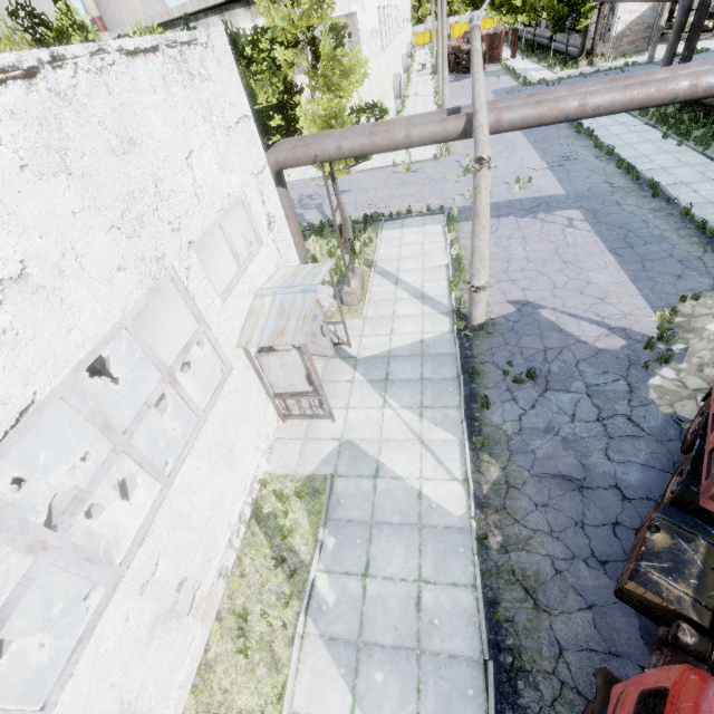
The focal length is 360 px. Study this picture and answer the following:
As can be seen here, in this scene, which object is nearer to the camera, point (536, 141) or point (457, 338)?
point (457, 338)

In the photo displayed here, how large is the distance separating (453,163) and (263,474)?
72.4ft

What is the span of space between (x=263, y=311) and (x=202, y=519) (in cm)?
439

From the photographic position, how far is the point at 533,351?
10.0m

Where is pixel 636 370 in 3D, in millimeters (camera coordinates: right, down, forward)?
(7015, 350, 8961)

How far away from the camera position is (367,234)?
56.8 feet

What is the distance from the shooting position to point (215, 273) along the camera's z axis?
480 inches

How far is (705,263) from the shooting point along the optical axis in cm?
1137

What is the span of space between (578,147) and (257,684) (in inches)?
1060

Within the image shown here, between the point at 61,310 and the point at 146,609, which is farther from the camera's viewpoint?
the point at 146,609

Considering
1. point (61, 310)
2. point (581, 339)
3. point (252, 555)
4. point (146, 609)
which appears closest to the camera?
point (61, 310)

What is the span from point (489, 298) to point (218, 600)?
11106mm

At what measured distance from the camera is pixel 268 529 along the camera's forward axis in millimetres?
7773

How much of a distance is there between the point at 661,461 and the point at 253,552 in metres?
8.52

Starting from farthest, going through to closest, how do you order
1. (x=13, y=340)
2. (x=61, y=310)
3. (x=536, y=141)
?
(x=536, y=141) > (x=61, y=310) > (x=13, y=340)

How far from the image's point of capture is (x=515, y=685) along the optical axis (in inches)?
211

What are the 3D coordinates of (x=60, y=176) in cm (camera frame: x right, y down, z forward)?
(-353, -215, 425)

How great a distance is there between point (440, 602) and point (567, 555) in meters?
2.45

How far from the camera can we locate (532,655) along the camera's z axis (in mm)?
5539

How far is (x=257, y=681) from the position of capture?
5953 millimetres

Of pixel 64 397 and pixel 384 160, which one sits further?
pixel 384 160

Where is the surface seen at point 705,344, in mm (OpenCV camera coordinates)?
(8545, -314, 8750)

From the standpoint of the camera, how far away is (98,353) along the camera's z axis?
4684 mm
